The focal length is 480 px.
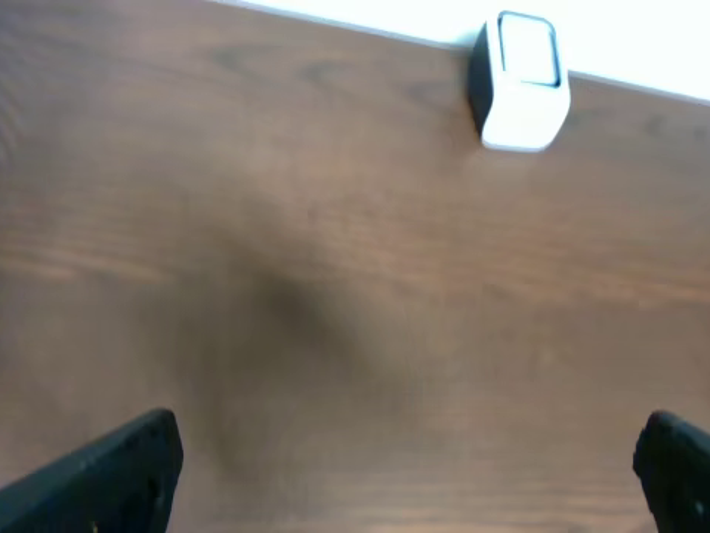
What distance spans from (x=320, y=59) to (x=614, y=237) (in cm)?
35.8

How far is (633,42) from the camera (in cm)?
57.4

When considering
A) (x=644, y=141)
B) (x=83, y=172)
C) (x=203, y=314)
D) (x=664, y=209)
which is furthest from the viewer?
(x=644, y=141)

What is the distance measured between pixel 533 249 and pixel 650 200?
0.193 metres

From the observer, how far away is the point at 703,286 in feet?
1.512

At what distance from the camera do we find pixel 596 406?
1.207 ft

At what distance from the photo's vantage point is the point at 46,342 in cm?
31.7

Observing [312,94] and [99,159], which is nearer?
[99,159]

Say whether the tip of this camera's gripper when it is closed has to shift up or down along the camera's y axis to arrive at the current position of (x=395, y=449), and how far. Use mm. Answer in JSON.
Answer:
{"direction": "down", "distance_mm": 90}

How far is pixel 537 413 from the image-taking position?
35.5cm

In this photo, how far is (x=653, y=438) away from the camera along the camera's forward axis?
0.085 meters

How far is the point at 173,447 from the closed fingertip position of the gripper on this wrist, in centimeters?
4.7

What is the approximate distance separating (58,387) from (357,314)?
0.632ft

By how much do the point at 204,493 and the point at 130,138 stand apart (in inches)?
11.00

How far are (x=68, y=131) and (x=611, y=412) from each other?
48.6 centimetres

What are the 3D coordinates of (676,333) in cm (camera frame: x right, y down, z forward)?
(30.4, 6.4, 42.2)

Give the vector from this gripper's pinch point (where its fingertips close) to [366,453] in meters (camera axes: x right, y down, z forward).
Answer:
(-0.001, 0.090, 0.224)

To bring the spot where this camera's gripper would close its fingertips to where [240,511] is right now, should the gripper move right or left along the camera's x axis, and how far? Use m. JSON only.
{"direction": "left", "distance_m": 0.076}

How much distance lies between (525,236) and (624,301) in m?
0.112

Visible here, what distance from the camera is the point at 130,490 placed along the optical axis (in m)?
0.087

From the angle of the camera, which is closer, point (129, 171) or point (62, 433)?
point (62, 433)

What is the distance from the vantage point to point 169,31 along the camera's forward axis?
48.0cm

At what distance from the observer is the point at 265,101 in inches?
18.11

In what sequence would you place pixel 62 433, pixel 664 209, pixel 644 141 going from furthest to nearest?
pixel 644 141, pixel 664 209, pixel 62 433

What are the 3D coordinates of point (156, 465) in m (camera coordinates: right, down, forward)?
(-0.037, 0.038, 0.095)

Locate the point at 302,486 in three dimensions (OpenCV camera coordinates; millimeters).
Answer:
(-32, 136, 302)

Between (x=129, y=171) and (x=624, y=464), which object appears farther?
(x=129, y=171)
